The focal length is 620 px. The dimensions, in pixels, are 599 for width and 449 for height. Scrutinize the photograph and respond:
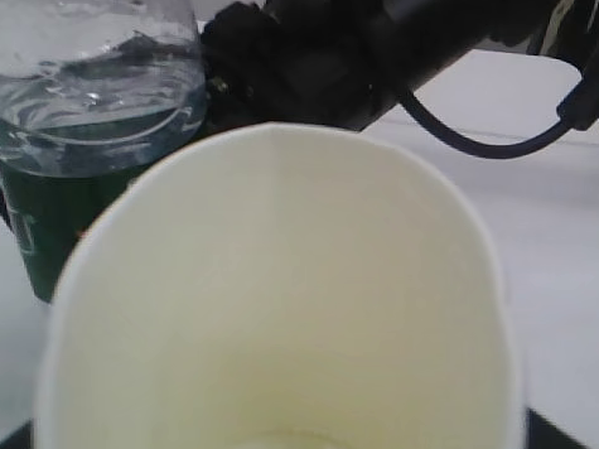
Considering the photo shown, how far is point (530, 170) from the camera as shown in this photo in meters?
0.40

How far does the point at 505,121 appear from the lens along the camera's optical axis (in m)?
0.45

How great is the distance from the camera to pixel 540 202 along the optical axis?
1.206ft

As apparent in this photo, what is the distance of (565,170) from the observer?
399mm

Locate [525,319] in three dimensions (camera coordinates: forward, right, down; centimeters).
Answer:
(28.8, 10.2, 4.3)

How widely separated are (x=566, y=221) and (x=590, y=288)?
56 mm

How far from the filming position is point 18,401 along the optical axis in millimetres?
234

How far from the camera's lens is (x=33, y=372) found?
0.808ft

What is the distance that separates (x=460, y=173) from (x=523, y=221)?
5.5 centimetres

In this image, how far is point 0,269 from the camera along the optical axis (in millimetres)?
294

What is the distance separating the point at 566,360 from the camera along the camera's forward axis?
26.9cm

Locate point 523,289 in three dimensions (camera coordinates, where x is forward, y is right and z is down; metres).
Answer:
(0.304, 0.108, 0.031)

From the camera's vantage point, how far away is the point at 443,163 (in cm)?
40.1

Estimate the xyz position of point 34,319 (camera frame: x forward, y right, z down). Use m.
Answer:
(0.270, -0.117, 0.042)
